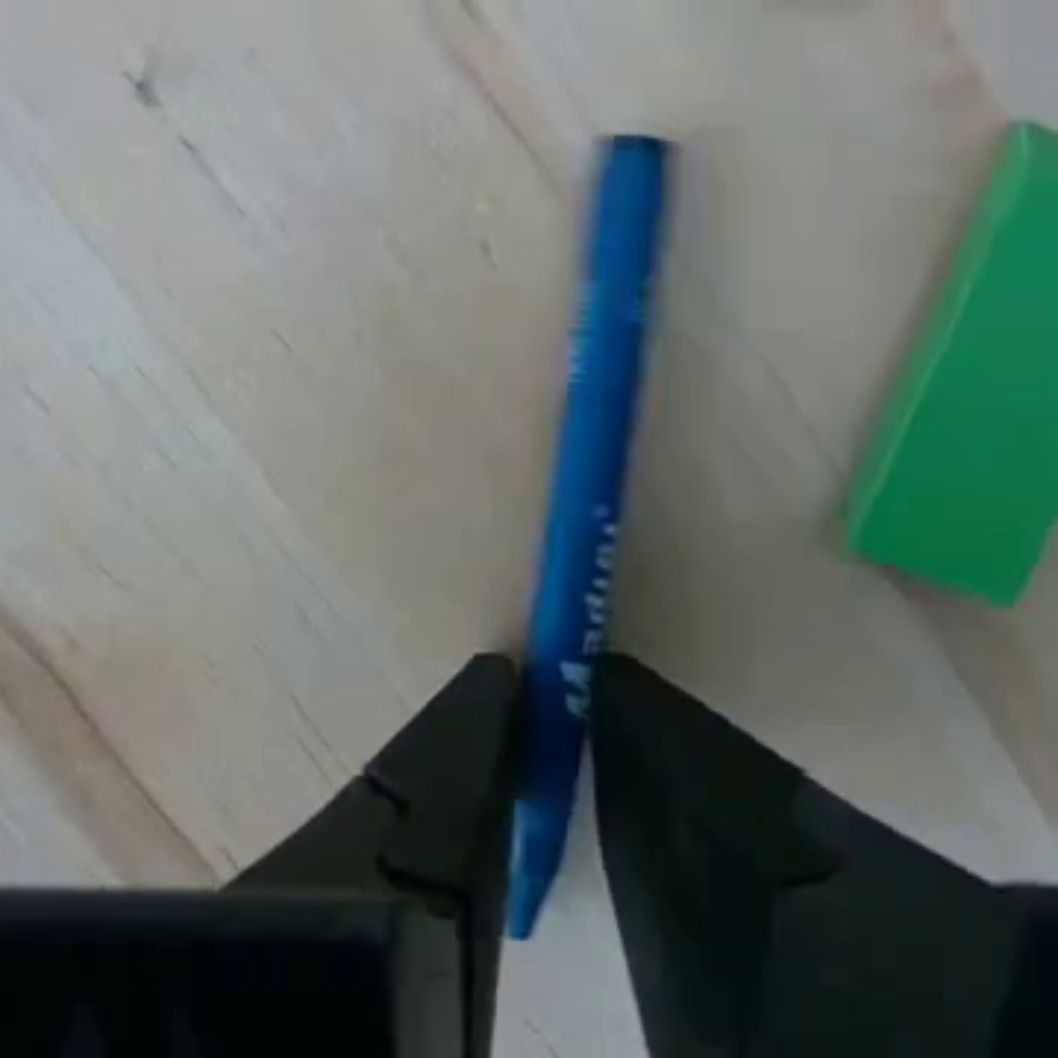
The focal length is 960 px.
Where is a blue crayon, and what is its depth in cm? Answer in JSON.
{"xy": [592, 442], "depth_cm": 9.5}
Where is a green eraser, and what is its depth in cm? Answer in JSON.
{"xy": [1018, 362], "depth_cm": 9.6}
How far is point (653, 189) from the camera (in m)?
0.093
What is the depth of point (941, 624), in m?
0.104
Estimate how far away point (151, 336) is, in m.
0.100
